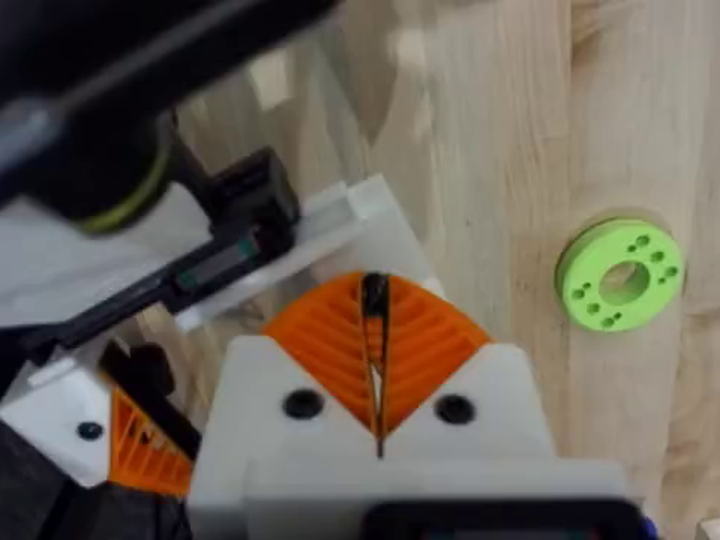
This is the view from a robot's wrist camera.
> Let me know the depth of the spot at pixel [668, 57]. Give it in centimetres.
It's about 35 centimetres away.
> Let me know the depth of the spot at pixel [486, 293]. Give it in centimetres.
It's about 42 centimetres away.
> Let me know the depth of the spot at pixel [392, 404]. Give it in centimetres.
It's about 12 centimetres away.
> Let me know the depth of the spot at pixel [134, 293]. Give it in centimetres.
It's about 20 centimetres away.
> Let me know the depth of the spot at pixel [402, 108]. Give it in centimetres.
It's about 35 centimetres away.
